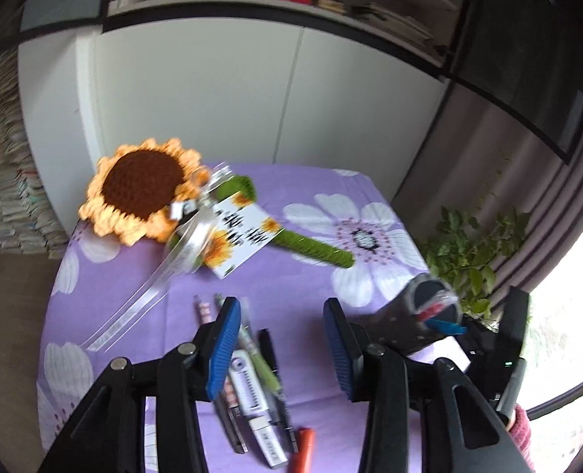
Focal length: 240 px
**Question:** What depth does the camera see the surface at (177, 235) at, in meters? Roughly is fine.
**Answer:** 0.26 meters

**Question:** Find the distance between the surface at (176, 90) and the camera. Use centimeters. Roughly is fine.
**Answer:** 46 centimeters

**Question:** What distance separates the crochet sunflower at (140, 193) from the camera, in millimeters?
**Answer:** 260 millimeters

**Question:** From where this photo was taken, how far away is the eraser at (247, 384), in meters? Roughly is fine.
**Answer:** 0.19 meters

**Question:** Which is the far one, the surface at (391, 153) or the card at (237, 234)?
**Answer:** The surface at (391, 153)

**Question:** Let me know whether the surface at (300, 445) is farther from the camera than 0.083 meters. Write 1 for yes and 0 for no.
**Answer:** 1

